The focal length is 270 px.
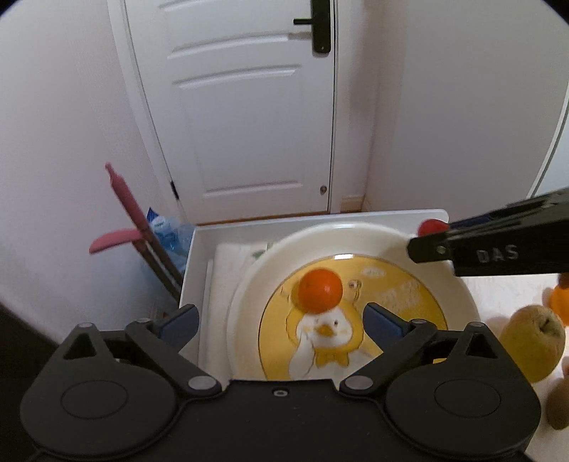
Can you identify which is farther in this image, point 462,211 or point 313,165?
point 313,165

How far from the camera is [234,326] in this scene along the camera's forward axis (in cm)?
17.9

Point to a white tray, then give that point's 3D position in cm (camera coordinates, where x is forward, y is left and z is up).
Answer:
(198, 256), at (23.3, 7.5, -1.0)

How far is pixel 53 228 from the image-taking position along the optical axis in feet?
1.555

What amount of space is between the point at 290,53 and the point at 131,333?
40.72 inches

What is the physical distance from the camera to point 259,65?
82.6cm

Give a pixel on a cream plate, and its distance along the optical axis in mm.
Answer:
(355, 234), 241 mm

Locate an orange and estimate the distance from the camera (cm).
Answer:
[320,291], 19.5 cm

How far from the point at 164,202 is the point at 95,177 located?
1.814 ft

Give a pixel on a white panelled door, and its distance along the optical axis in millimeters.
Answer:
(248,106), 950 millimeters

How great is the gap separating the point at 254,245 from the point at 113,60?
0.994 meters

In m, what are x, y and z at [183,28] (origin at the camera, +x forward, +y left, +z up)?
(0.670, 0.355, 0.787)

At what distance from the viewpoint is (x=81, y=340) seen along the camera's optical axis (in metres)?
0.073

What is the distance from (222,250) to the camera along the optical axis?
25.4 centimetres

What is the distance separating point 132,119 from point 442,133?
1113mm

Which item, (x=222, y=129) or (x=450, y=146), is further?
(x=222, y=129)

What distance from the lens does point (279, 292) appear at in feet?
0.740

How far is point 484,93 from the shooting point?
37.6 centimetres

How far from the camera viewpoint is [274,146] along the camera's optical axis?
1100 mm

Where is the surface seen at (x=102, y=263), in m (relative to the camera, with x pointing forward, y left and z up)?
(0.687, 0.554, -0.055)

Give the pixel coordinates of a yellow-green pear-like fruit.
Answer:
[530,341]

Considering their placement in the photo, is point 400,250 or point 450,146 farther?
point 450,146
